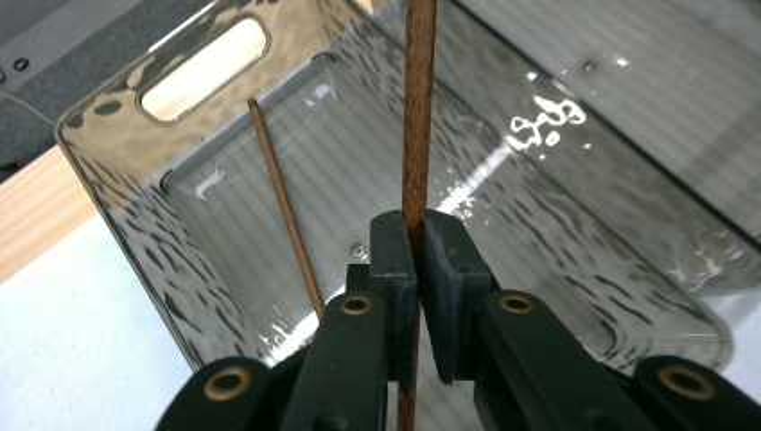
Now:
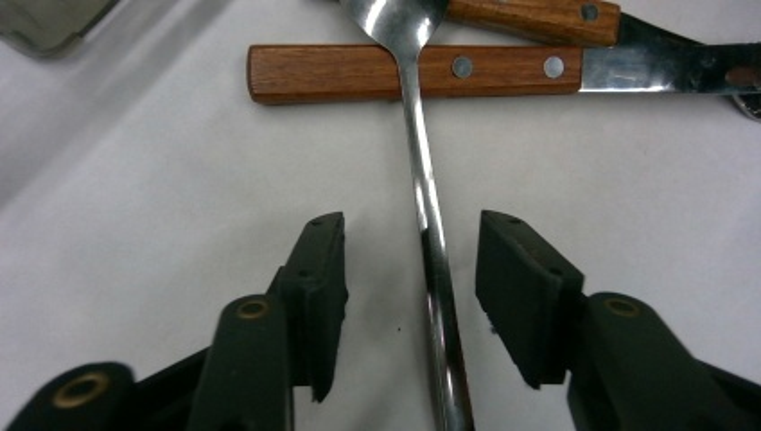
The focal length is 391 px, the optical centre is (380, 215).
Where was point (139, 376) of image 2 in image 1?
on the gripper
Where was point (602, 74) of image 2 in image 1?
out of view
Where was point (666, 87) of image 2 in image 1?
out of view
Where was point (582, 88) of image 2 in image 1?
out of view
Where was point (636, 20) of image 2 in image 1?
out of view
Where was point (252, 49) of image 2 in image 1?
out of view
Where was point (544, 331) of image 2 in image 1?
on the gripper
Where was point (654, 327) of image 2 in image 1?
on the gripper
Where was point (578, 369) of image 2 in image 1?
on the gripper
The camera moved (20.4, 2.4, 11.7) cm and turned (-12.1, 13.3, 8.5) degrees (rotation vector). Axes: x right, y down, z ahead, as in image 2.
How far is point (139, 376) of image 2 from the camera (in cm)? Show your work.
Match in image 1: it moves with the camera, so can't triangulate
Estimated depth: about 11.1 cm
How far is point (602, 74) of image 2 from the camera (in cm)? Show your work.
Match in image 1: out of view, so can't triangulate
Estimated depth: about 11.7 cm
